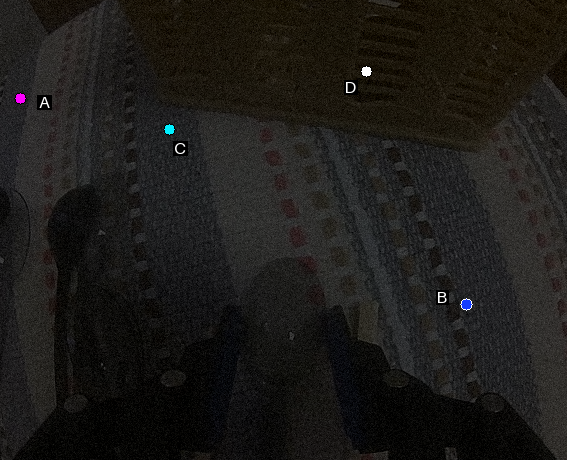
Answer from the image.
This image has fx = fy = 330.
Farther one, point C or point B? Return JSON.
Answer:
{"value": "point C"}
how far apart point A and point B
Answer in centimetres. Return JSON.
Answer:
{"value_cm": 31.2}
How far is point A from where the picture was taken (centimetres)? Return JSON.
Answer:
{"value_cm": 17.2}
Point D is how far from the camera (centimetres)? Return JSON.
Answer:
{"value_cm": 11.6}
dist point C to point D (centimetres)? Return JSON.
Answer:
{"value_cm": 10.0}
